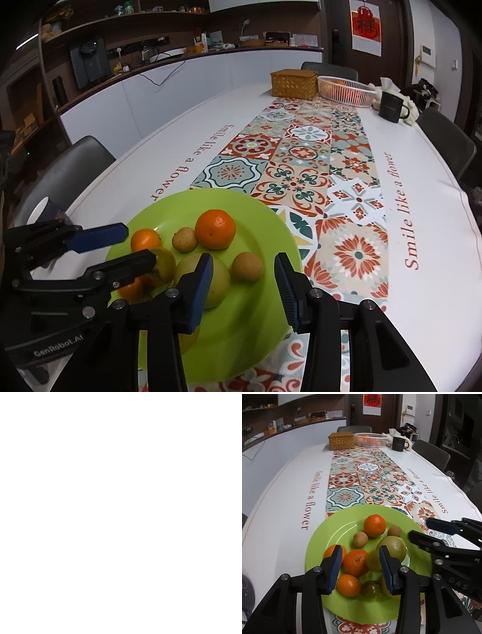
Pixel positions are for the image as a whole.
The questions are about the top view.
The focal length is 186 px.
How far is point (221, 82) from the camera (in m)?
1.408
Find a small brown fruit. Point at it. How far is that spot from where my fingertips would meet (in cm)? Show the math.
Where the fingertips would meet: at (245, 259), depth ~ 12.9 cm
Small brown fruit: at (248, 266), depth ~ 15.2 cm
Forward = object depth - fingertip depth = 15.2 - 12.9 = 2.3 cm
Right of the fingertips ~ 0.2 cm
Down from the fingertips ~ 1.4 cm
Distance = sqrt(forward**2 + right**2 + down**2) = sqrt(2.3**2 + 0.2**2 + 1.4**2) = 2.7 cm
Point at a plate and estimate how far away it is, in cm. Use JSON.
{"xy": [256, 332], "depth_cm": 12.2}
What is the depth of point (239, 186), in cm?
26.5
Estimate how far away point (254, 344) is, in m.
0.114
